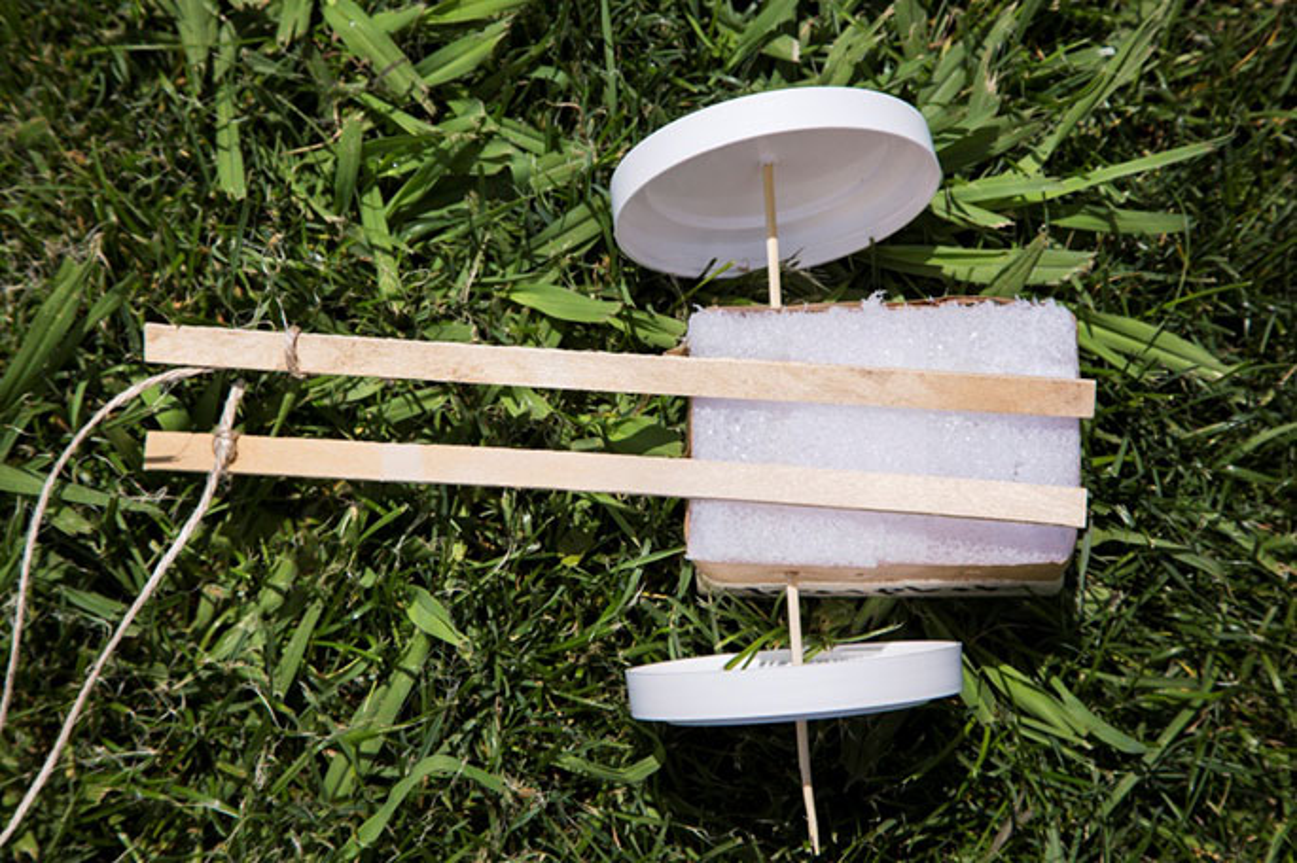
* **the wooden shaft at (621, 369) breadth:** 0.007 m
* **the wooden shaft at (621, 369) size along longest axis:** 0.218 m
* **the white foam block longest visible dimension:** 0.091 m
